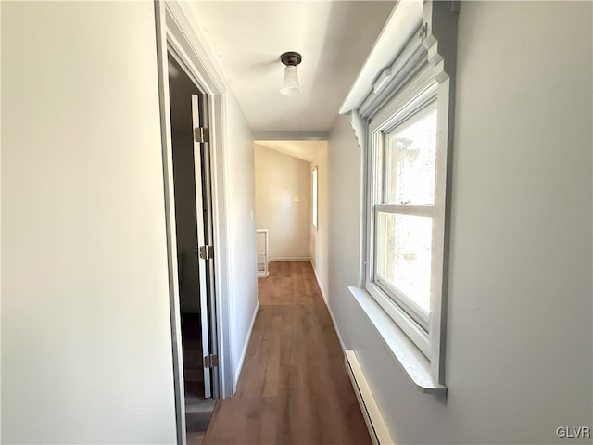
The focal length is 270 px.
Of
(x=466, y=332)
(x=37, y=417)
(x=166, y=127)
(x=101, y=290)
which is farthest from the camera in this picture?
(x=166, y=127)

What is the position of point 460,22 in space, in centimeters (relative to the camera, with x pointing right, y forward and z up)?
(47, 75, 57)

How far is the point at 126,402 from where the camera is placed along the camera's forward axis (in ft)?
2.19

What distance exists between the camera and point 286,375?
2.13 m

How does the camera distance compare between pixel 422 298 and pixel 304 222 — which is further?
pixel 304 222

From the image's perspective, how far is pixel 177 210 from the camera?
3197mm

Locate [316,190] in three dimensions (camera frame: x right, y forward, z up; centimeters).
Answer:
(35, 471, 57)

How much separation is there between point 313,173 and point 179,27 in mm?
4189

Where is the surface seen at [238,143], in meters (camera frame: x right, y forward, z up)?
(-0.48, 2.21, 0.66)

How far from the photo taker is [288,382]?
2.04m

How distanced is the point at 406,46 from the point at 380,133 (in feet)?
2.17

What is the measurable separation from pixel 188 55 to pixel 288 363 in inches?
89.8

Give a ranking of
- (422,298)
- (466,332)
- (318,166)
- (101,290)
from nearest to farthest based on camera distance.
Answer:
(101,290)
(466,332)
(422,298)
(318,166)

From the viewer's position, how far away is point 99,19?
573 mm

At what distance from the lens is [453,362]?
80 centimetres

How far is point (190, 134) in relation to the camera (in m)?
2.94

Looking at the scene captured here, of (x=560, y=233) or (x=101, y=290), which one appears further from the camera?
(x=101, y=290)

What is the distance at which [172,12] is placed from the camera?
3.07ft

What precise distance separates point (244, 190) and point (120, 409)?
1959 millimetres

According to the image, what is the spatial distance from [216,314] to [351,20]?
6.00 feet

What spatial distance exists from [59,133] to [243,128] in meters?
2.09

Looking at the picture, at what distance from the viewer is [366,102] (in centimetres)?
157

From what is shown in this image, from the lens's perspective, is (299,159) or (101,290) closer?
(101,290)
